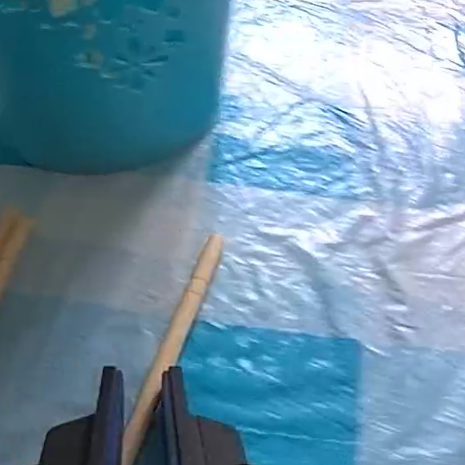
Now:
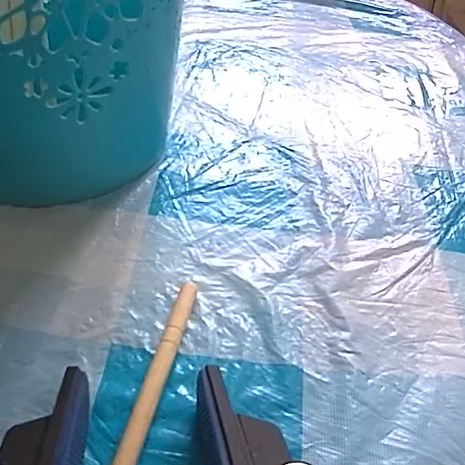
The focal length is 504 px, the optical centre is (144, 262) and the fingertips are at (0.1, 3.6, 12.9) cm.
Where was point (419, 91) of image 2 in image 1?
out of view
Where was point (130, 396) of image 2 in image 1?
[196, 371]
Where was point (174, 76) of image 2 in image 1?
[226, 37]
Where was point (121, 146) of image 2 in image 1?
[178, 112]
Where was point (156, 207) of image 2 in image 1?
[213, 173]
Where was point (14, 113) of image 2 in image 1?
[67, 83]
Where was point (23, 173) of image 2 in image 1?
[77, 141]
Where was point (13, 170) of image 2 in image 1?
[67, 139]
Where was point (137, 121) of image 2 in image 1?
[193, 88]
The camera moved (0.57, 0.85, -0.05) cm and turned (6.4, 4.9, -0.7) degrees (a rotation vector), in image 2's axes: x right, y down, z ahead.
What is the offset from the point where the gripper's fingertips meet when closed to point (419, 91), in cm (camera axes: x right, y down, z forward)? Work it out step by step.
Same point in image 1: out of view, so can't triangulate
Estimated depth ≈ 24.7 cm
Right of the camera ≈ 15.9 cm
Down from the camera ≈ -9.9 cm
Offset = (right, down, depth) - fingertips = (15.9, -9.9, 24.7) - (0.1, 3.6, 12.9) = (15.8, -13.5, 11.8) cm
Is that point where the fingertips would close? no
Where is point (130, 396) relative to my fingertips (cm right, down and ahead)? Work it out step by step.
Same point in image 1: (196, 371)
Lens distortion: small
Corrected for the turn = (196, 371) rotated by (-6.4, -4.9, 0.7) degrees = (152, 431)
Disparity in y = 431 - 396 = 35 px
Pixels from centre = 431 - 262 = 169 px
Depth = (focal length * move down - pixels from centre * move ahead) / disparity = (504 * 0.85 - 169 * (-0.05)) / 35 = (428.4 - (-8.45)) / 35 = 436.85 / 35 = 12.5 cm
Right of the camera = (x - centre x) * depth / focal length = (130 - 144) * 12.5 / 504 = -0.3 cm
Down from the camera = (y - centre y) * depth / focal length = (396 - 262) * 12.5 / 504 = 3.3 cm
Offset = (right, down, depth) - fingertips = (-0.3, 3.3, 12.5) - (0.1, 3.6, 12.9) = (-0.4, -0.3, -0.4) cm
Is that point where the fingertips would close? yes
